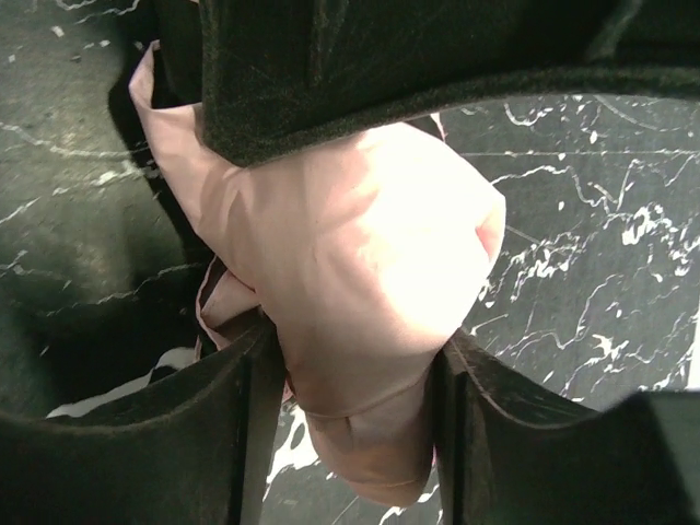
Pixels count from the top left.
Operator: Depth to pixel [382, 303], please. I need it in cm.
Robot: 10.4cm
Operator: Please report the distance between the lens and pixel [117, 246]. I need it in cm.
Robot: 12.5cm
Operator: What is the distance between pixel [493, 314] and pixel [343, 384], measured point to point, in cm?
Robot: 14.0cm
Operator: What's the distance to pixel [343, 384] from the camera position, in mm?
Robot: 114mm
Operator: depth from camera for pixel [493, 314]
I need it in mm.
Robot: 233mm
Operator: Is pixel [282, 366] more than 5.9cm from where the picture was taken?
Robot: yes
